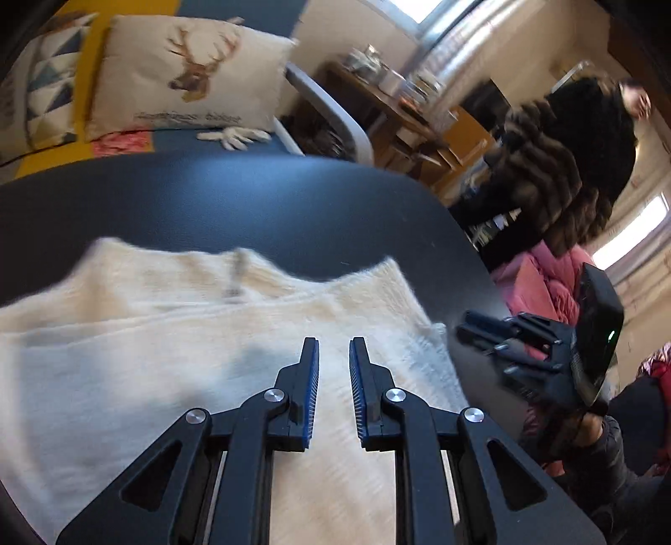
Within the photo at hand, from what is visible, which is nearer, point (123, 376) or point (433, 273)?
point (123, 376)

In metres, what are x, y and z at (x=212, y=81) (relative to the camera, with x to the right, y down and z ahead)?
(-0.258, -0.429, 0.397)

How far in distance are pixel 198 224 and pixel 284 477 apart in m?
0.19

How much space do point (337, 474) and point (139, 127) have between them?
0.65 metres

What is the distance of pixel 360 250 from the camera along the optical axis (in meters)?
0.28

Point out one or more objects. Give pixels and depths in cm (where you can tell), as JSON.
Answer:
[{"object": "deer pillow", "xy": [189, 84], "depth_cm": 36.6}, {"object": "dark sleeve", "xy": [607, 458]}, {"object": "pink jacket", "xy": [545, 285], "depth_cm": 103.1}, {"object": "round black table", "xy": [252, 201], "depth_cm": 22.7}, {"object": "dark fur coat", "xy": [566, 168]}, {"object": "cream knit sweater", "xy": [168, 356], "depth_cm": 12.0}]

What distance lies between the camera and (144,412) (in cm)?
9.6

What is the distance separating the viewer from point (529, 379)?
0.16m

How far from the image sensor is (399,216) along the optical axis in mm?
368

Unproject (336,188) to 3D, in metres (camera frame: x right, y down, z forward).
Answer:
(0.006, -0.115, 0.314)

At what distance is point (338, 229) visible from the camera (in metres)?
0.27

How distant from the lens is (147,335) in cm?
11.9

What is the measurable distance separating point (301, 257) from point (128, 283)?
0.14 metres

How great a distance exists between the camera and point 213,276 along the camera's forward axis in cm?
16.7

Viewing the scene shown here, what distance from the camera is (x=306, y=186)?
28.2 centimetres

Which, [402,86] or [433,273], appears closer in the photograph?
[433,273]

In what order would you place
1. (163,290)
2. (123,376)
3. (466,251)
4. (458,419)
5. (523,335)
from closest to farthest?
(458,419) < (123,376) < (163,290) < (523,335) < (466,251)

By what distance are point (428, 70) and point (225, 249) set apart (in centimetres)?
132.3
